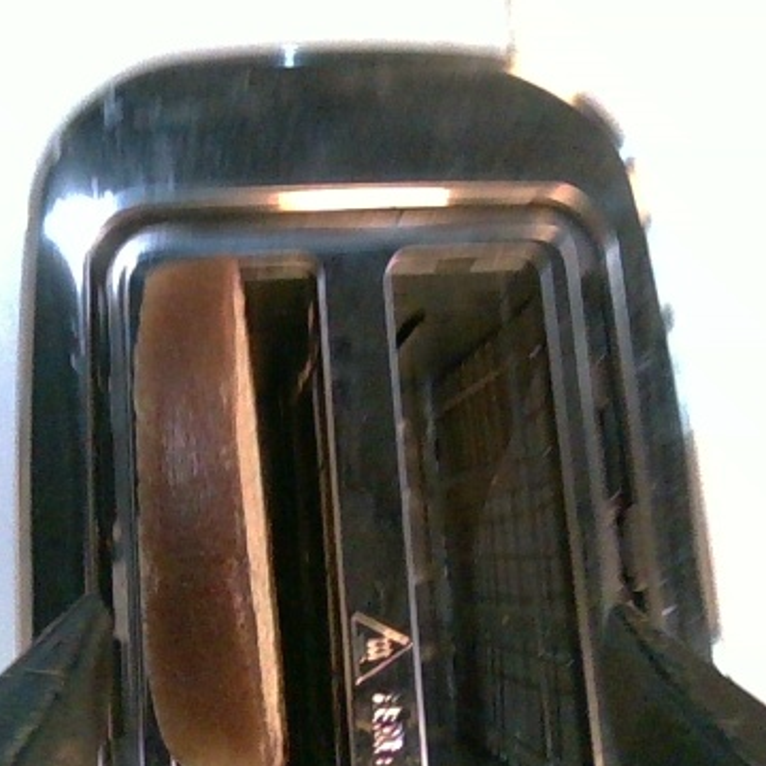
Looking through the back of a transparency of this image, is the bread at (x=205, y=550) on the left or right of the toaster at (x=360, y=218)? Right
Sweeping the toaster at (x=360, y=218) farther from the bread at (x=205, y=550): fingers go on which side of the toaster at (x=360, y=218), left or right, in the camera view? Left
If this photo were turned upside down, which would then appear higher in it: the bread at (x=205, y=550) or the toaster at (x=360, y=218)? The bread
